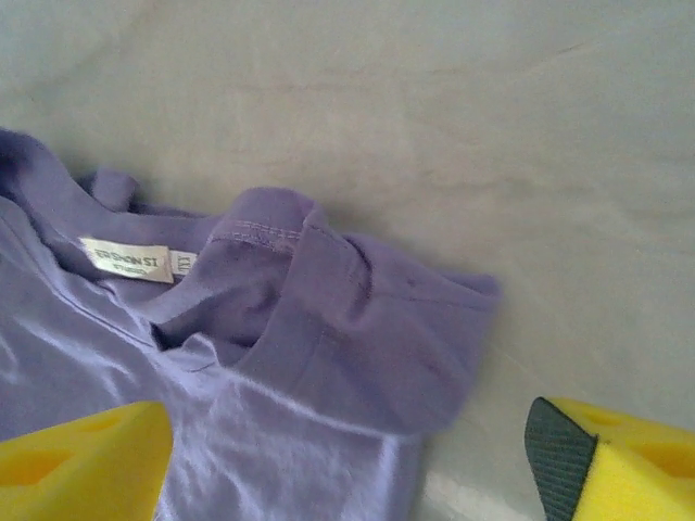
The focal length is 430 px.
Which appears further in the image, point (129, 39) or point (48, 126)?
point (48, 126)

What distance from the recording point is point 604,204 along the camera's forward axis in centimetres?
13.0

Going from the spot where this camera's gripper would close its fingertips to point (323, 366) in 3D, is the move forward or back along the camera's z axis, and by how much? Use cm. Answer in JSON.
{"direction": "forward", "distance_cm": 4.2}

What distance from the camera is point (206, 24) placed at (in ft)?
0.616

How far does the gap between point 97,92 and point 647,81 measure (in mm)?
239

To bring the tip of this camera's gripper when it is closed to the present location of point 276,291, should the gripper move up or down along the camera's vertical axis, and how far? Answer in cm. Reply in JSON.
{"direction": "up", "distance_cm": 2.5}

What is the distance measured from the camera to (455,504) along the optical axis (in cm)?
15.2

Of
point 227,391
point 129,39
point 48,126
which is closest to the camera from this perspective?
point 227,391

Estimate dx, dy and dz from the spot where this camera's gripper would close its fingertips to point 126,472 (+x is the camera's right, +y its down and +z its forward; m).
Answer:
(-0.041, 0.003, -0.016)

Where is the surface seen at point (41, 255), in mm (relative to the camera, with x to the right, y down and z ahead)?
(-138, -3, 194)

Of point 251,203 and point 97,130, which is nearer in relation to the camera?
point 251,203

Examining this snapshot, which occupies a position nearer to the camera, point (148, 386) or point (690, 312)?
point (690, 312)

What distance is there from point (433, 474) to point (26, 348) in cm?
20.3

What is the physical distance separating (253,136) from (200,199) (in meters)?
0.039

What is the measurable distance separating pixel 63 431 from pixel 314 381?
71 millimetres

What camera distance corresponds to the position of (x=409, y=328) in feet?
0.453

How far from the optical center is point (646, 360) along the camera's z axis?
127 millimetres

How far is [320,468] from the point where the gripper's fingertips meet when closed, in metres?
0.073

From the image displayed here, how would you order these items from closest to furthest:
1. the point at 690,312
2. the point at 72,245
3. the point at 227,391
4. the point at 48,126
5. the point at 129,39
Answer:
the point at 690,312
the point at 227,391
the point at 72,245
the point at 129,39
the point at 48,126

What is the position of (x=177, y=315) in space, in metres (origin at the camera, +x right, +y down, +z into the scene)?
(-0.062, 0.020, 0.160)

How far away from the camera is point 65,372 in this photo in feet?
0.681

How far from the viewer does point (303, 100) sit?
0.170 meters

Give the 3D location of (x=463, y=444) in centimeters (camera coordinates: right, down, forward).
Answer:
(4.3, 6.5, 15.0)

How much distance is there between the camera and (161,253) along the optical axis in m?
0.166

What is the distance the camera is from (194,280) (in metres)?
0.154

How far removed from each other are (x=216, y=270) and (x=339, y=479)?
0.086 m

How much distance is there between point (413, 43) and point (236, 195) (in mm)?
93
